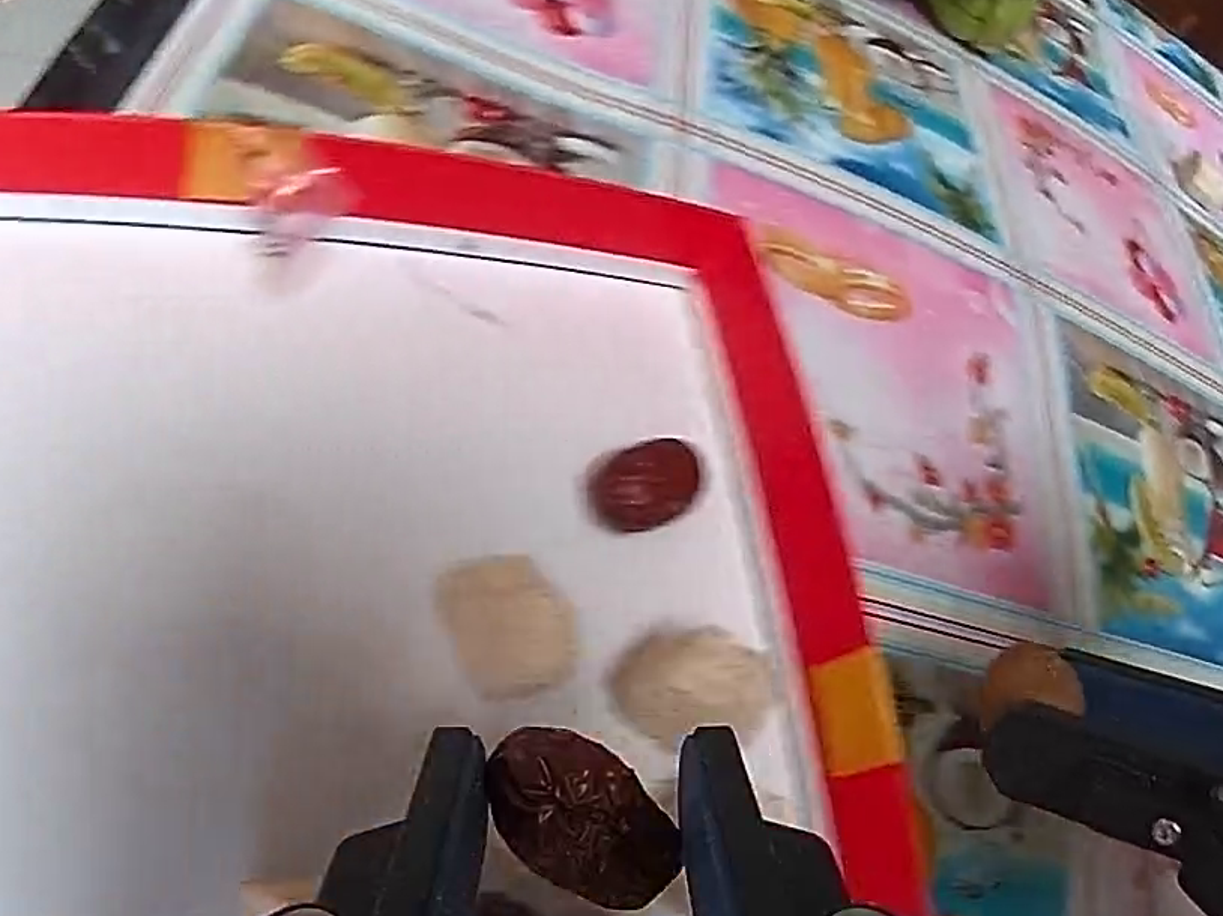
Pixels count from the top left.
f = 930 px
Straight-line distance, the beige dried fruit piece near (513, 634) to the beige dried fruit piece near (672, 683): 4.0 cm.
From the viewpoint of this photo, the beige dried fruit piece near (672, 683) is 18.2 cm away.
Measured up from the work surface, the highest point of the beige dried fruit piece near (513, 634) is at 2.2 cm.
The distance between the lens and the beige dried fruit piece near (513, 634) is 16.0 cm.
